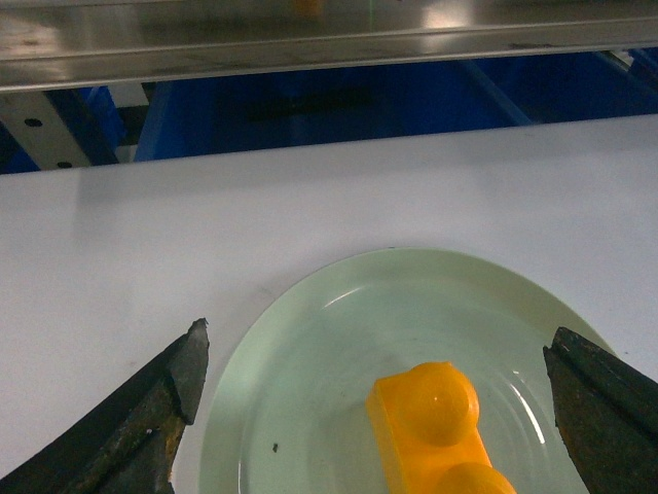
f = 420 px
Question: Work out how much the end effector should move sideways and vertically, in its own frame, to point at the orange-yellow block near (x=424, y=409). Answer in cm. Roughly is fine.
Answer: The gripper should go 2 cm right and 4 cm down.

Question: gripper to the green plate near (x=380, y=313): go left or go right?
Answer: The answer is right.

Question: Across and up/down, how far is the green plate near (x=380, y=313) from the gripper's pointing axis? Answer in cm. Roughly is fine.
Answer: To line the gripper up with the green plate near (x=380, y=313) in its own frame, it should move 1 cm right and 6 cm down.

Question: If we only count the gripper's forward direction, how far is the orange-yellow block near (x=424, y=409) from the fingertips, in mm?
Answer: 14 mm or so.

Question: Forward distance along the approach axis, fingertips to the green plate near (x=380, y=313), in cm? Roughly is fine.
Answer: 9 cm along the approach axis.

